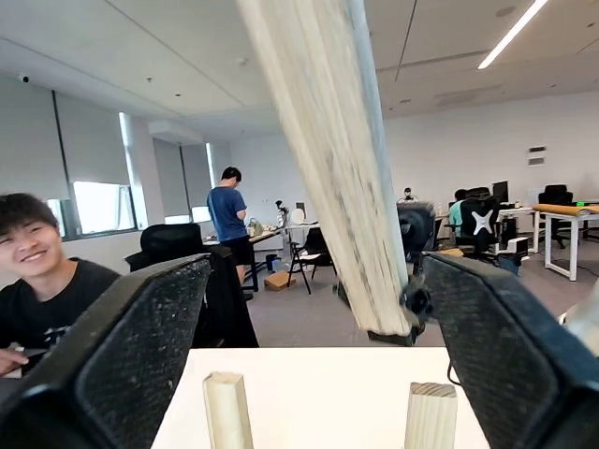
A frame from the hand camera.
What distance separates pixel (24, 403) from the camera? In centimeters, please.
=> 5 centimeters
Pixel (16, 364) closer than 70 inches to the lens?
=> yes
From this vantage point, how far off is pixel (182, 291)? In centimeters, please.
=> 8 centimeters
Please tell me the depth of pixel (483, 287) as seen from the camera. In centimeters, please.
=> 7 centimeters
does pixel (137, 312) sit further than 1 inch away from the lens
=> yes
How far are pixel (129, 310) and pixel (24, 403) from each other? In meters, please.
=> 0.02 meters
